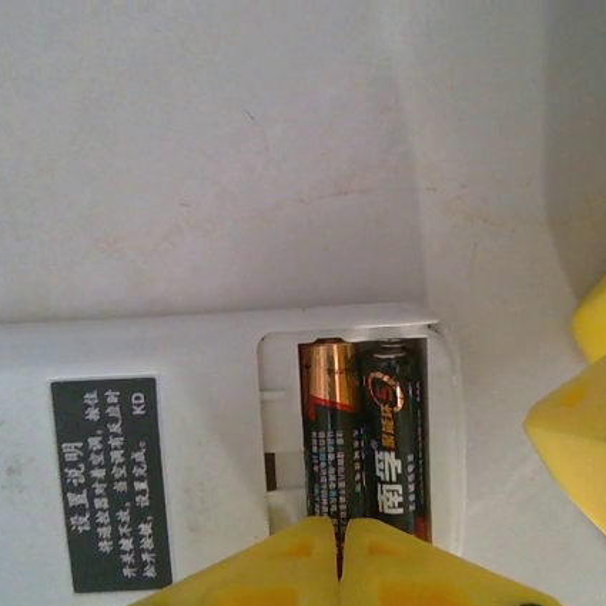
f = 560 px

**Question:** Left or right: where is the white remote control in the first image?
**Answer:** Left.

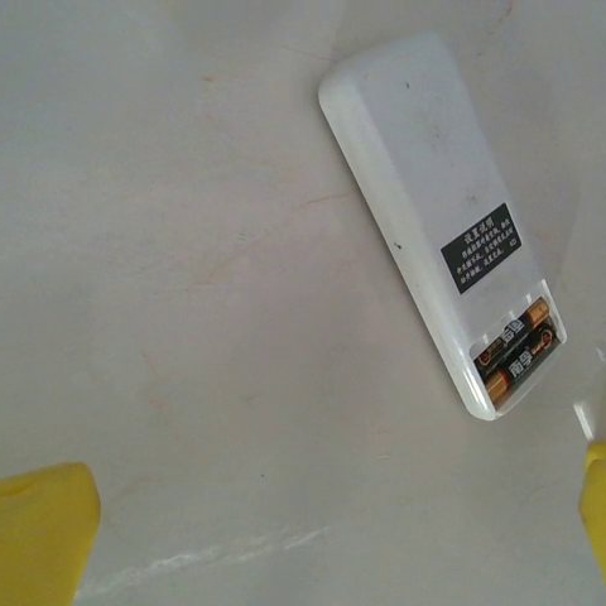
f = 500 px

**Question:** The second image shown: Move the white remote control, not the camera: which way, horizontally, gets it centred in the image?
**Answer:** Left.

